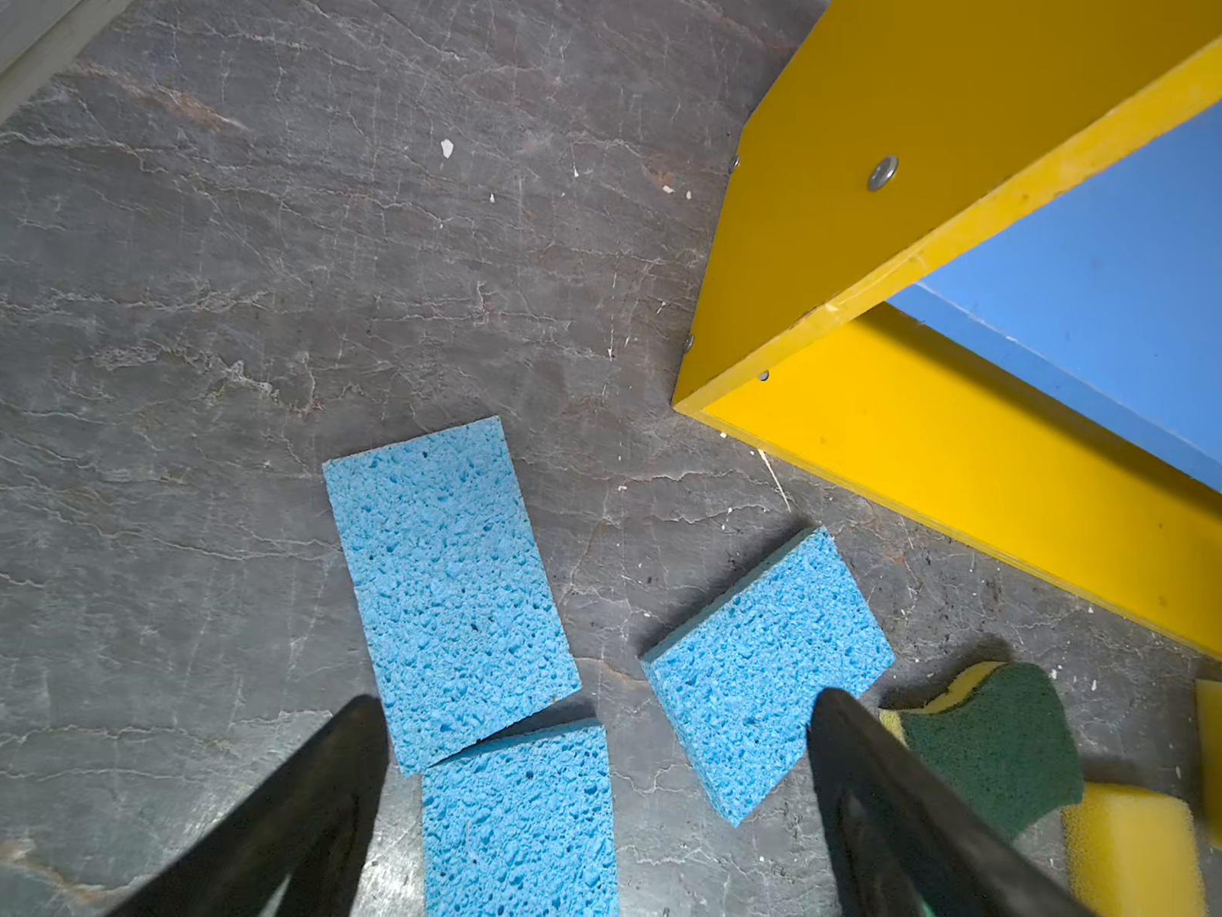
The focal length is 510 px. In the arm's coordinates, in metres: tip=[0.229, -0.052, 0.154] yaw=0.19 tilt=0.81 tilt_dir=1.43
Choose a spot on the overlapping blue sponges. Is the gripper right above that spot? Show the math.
Overlapping blue sponges: pixel (448, 588)
Spot straight below the gripper: (500, 659)
Gap right in the image ~ -0.022 m
Gap up in the image ~ 0.027 m
Image right, in the arm's axes = (cos(yaw), sin(yaw)) = (cos(0.19), sin(0.19)) = (0.982, 0.189)
Image up, in the arm's axes = (-sin(yaw), cos(yaw)) = (-0.189, 0.982)
Move = gap right * image right + gap up * image up = -0.022 * (0.982, 0.189) + 0.027 * (-0.189, 0.982) = (-0.027, 0.022) m
Target = tip + move = (0.229, -0.052) + (-0.027, 0.022) = (0.202, -0.030) m
Distance to move = sqrt((-0.027)**2 + 0.022**2) = 0.035 m
Lined up (within 0.02 m)? 0.035 >= 0.02, so no
